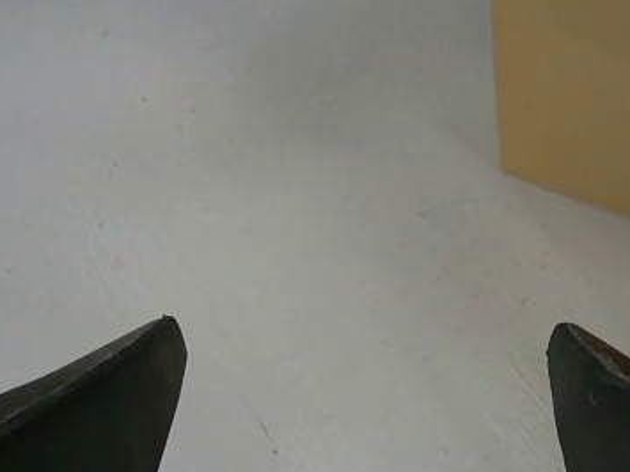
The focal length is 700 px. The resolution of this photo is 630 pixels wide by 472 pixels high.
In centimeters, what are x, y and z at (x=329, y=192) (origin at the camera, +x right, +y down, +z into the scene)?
(0.9, -2.6, 42.2)

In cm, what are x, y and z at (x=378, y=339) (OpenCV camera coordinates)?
(3.6, 5.8, 38.4)

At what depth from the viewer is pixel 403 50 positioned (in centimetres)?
44.0

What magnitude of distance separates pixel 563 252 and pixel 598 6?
176mm

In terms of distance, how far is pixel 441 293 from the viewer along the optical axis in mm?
382

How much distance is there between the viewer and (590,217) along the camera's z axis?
0.373 meters

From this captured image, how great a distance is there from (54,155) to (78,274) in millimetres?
89

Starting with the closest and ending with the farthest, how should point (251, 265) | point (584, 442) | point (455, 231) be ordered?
point (584, 442)
point (455, 231)
point (251, 265)

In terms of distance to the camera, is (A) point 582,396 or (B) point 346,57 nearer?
(A) point 582,396

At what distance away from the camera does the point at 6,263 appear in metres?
0.466

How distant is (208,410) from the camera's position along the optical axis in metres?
0.397

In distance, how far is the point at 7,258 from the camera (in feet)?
1.534

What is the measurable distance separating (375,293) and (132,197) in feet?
0.565

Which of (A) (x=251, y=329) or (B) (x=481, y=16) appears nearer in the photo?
(A) (x=251, y=329)

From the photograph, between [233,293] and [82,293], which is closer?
[233,293]

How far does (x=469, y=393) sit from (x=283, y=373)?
10.5 centimetres

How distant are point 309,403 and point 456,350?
0.086m

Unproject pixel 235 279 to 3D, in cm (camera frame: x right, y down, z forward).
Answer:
(-4.6, 2.6, 41.9)

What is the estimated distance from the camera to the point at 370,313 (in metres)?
0.390

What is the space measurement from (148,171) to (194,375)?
0.138 m

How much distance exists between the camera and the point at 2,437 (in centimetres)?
8.8

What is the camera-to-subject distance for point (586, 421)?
11.8cm

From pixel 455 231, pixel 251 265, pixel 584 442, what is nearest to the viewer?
pixel 584 442
